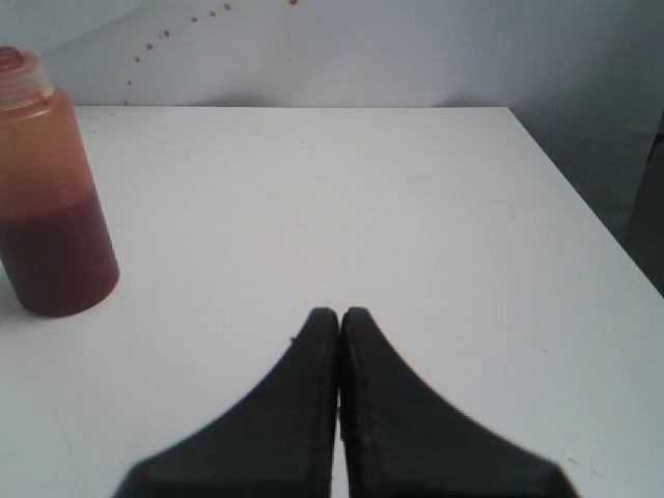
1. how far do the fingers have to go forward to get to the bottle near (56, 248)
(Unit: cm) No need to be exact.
22
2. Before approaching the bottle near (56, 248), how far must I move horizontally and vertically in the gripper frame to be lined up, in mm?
183 left / 59 down
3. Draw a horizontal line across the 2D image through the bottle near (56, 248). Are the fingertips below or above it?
below
